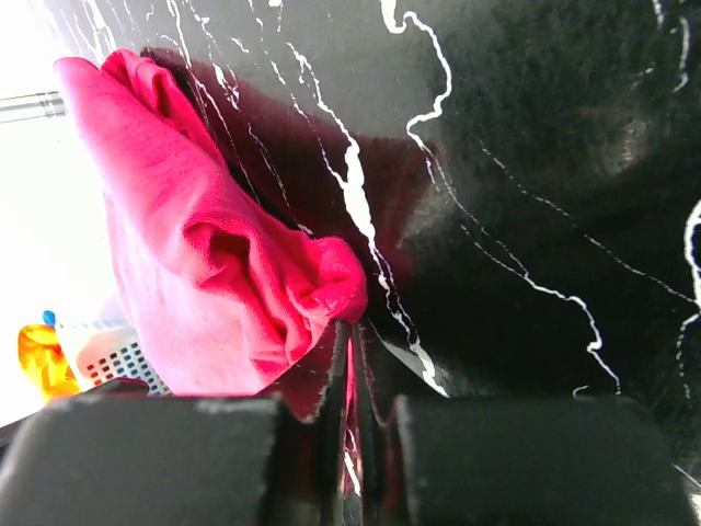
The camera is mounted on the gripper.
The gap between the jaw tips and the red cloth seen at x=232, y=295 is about 0.041 m.
